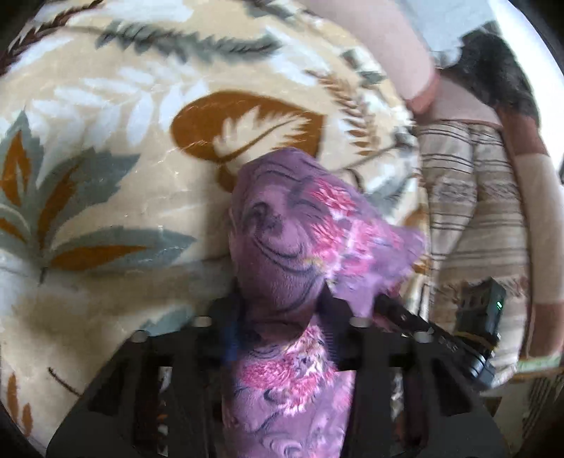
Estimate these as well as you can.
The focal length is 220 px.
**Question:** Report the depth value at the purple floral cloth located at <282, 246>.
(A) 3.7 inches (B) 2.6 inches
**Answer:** (A)

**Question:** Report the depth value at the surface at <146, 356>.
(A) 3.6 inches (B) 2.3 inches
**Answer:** (B)

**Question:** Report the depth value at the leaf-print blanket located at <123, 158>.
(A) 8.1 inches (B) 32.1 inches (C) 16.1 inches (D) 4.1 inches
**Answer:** (D)

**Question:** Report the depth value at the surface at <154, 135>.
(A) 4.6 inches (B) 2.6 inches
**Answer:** (A)

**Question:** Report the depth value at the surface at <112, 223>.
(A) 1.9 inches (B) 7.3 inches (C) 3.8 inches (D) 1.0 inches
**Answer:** (C)

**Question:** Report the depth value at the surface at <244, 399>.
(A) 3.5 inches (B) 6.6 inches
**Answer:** (A)

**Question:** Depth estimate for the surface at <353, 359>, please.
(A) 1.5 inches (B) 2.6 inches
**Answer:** (B)

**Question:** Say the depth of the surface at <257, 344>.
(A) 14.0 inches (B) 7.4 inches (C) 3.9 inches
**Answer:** (C)

